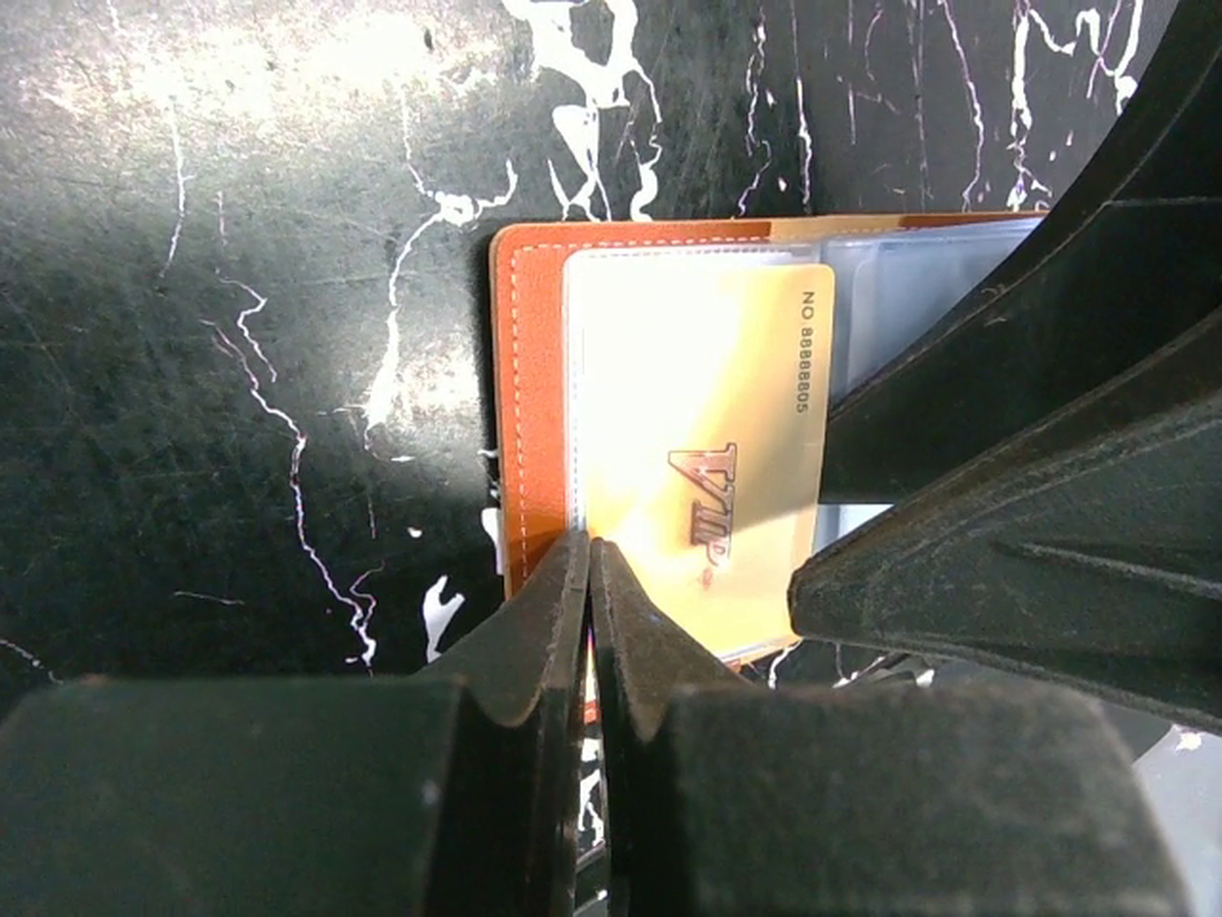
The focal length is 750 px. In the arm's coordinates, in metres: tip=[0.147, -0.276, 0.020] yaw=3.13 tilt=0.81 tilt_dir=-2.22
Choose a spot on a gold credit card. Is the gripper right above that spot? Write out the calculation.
Gold credit card: at (697, 358)
Spot straight below the gripper: (572, 546)
Offset right in the picture: about 0.021 m
Offset up in the picture: about 0.038 m
Picture right, in the arm's axes = (cos(yaw), sin(yaw)) = (cos(3.13), sin(3.13)) = (-1.000, 0.012)
Picture up, in the arm's axes = (-sin(yaw), cos(yaw)) = (-0.012, -1.000)
Move = offset right * picture right + offset up * picture up = 0.021 * (-1.000, 0.012) + 0.038 * (-0.012, -1.000) = (-0.021, -0.038) m
Goal = tip + move = (0.147, -0.276) + (-0.021, -0.038) = (0.126, -0.314) m
Distance to move = sqrt((-0.021)^2 + (-0.038)^2) = 0.043 m
Lined up (within 0.02 m)? 0.043 >= 0.02, so no
